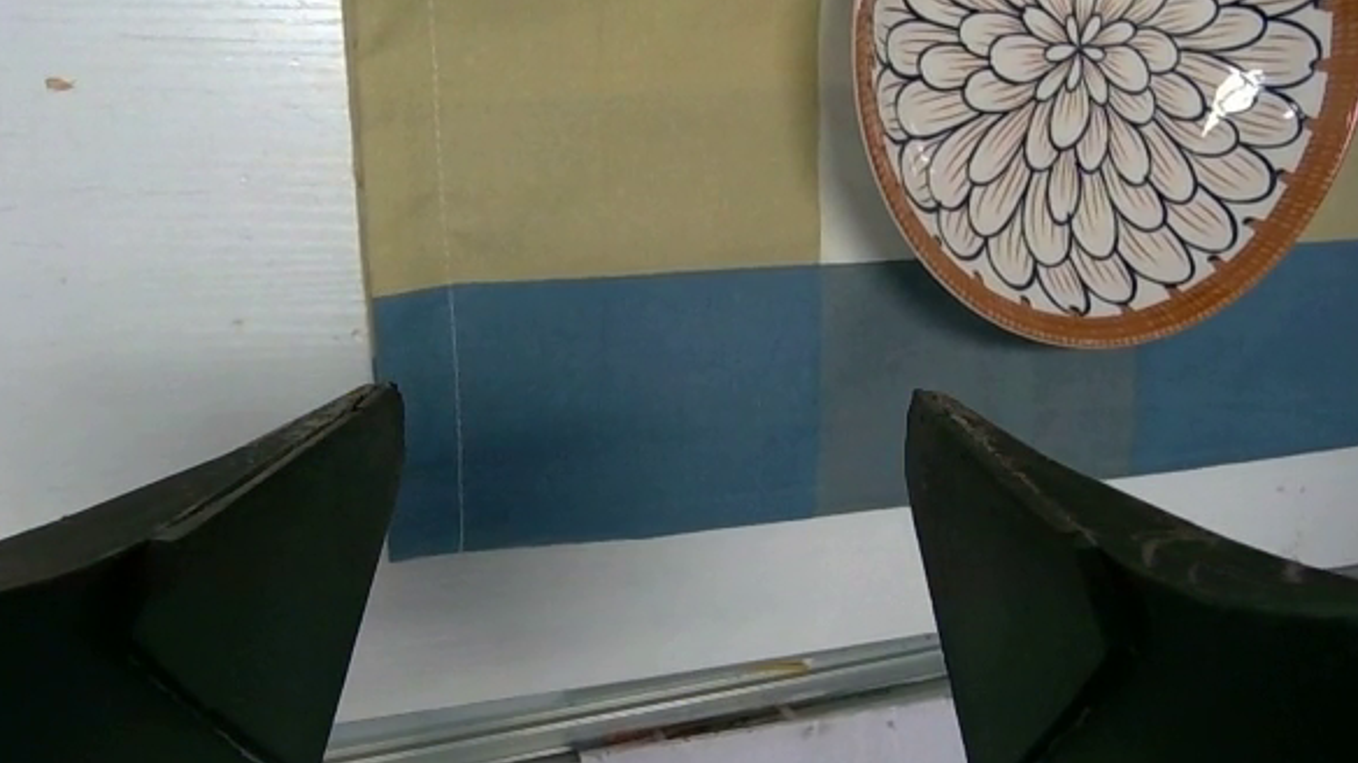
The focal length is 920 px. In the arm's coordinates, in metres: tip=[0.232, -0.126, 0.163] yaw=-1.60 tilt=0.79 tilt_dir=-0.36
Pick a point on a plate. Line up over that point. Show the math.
Plate: pixel (1115, 5)
Where the gripper would land: (523, 293)
Offset right in the picture ≈ 0.209 m
Offset up in the picture ≈ 0.096 m
Picture right, in the arm's axes = (cos(yaw), sin(yaw)) = (cos(-1.60), sin(-1.60)) = (-0.029, -1.000)
Picture up, in the arm's axes = (-sin(yaw), cos(yaw)) = (1.000, -0.029)
Move = offset right × picture right + offset up × picture up = 0.209 × (-0.029, -1.000) + 0.096 × (1.000, -0.029) = (0.090, -0.212) m
New position = tip + move = (0.232, -0.126) + (0.090, -0.212) = (0.322, -0.338) m
Distance to move = √(0.090² + (-0.212)²) = 0.230 m
Lined up to begin with (within 0.02 m)? 0.230 ≥ 0.02, so no
